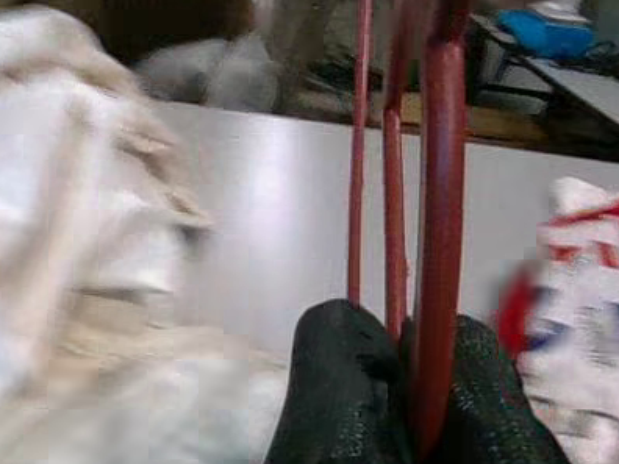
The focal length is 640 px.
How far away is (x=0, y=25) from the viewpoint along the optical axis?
0.32 m

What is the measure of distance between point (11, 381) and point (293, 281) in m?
0.24

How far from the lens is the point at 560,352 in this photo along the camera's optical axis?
0.31 m

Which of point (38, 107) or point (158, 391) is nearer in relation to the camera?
point (158, 391)

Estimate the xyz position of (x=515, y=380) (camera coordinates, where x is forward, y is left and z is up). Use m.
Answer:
(0.070, -0.024, -0.017)

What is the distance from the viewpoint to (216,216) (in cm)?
50.0

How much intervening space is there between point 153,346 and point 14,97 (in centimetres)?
13.2

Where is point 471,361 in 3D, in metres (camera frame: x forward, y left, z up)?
(0.070, -0.018, -0.015)

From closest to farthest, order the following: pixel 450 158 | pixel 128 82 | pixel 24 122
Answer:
pixel 450 158 → pixel 24 122 → pixel 128 82

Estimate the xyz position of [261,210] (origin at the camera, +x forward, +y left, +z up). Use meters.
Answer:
(0.524, 0.039, 0.017)

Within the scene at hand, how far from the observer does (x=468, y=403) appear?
2.52 inches

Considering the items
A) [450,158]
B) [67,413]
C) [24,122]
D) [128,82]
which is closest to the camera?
[450,158]

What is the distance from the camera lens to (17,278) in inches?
9.43

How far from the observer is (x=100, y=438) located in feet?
0.60

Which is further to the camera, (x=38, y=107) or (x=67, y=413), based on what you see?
(x=38, y=107)

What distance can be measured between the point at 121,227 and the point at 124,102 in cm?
9.3

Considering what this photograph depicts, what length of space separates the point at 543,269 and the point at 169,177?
0.25 m

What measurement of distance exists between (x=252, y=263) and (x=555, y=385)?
0.22m

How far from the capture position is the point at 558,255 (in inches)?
14.37

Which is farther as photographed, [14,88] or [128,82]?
[128,82]

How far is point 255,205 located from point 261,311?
0.16 meters

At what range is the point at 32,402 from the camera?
0.20 m

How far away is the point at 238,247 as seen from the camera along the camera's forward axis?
45.9 centimetres
